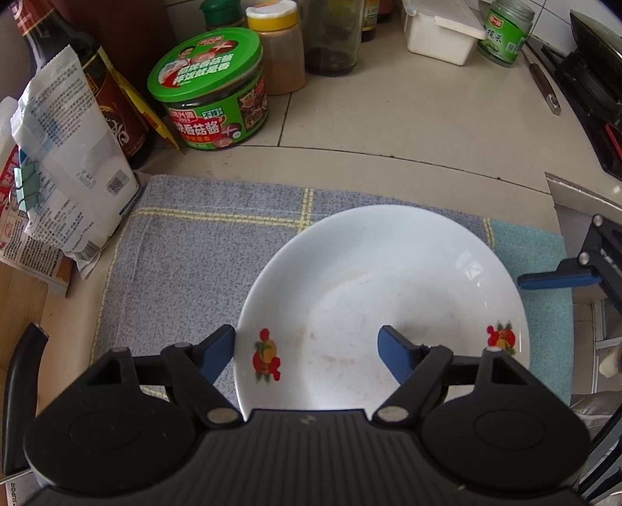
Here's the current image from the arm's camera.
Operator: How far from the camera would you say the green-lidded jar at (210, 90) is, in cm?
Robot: 18cm.
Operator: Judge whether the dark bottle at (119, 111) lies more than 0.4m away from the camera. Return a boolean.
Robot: False
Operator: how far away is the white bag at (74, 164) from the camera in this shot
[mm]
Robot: 156mm.
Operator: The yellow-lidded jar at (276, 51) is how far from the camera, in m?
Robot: 0.22m.
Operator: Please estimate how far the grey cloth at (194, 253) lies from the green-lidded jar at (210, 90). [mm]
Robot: 126mm.
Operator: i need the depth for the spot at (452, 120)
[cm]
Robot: 26cm.
